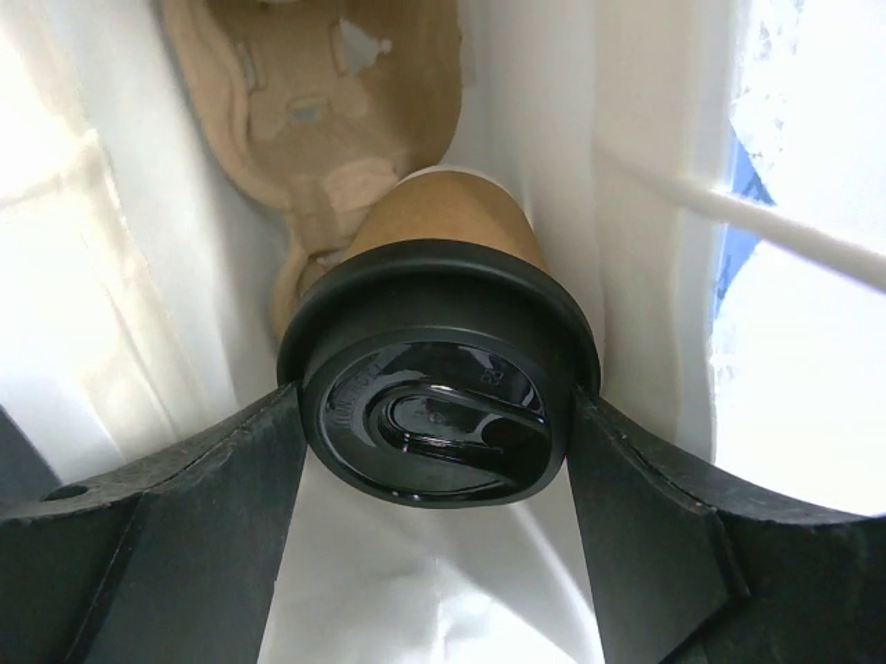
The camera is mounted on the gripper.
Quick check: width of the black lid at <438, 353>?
7.3 centimetres.
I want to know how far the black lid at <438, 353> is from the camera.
12.7 centimetres.
